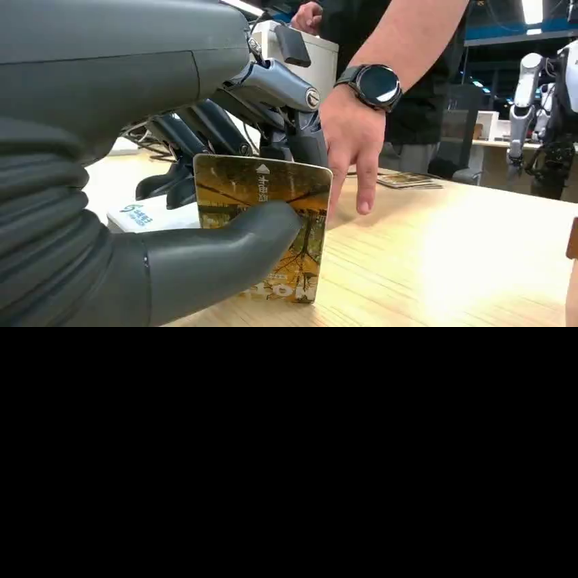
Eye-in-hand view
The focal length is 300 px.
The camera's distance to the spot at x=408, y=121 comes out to 55.2 cm.
